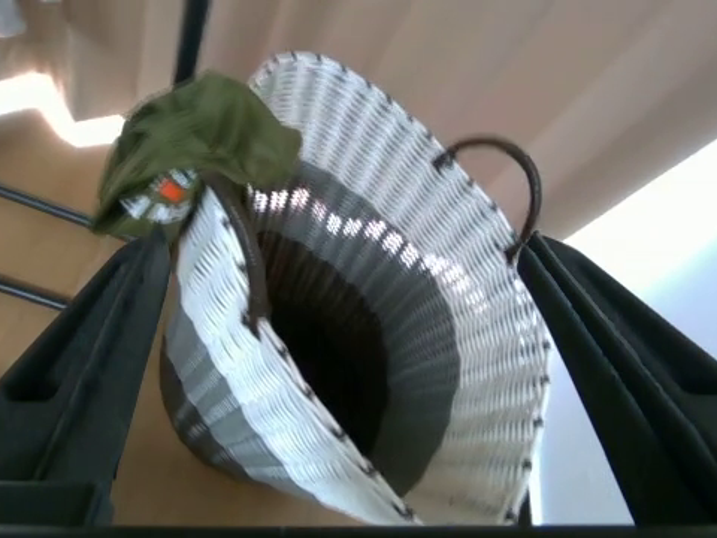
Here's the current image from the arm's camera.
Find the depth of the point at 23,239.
~67.7 cm
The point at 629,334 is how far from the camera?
~11.8 cm
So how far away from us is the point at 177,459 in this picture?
~68.0 cm
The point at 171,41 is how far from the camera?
~74.0 cm
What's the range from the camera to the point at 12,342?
~61.5 cm
